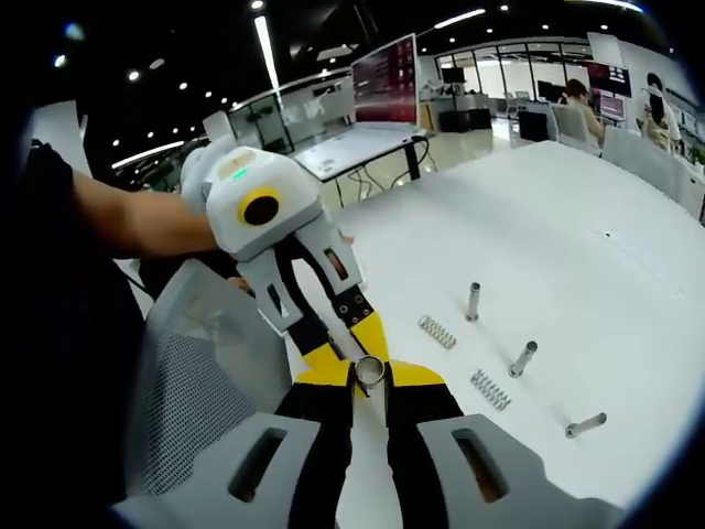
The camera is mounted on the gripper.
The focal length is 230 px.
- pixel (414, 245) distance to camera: 40.1 cm.
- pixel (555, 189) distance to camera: 41.7 cm.
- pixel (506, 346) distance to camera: 21.4 cm.
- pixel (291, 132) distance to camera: 447.4 cm.
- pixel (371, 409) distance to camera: 20.9 cm.
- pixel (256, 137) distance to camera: 434.5 cm.
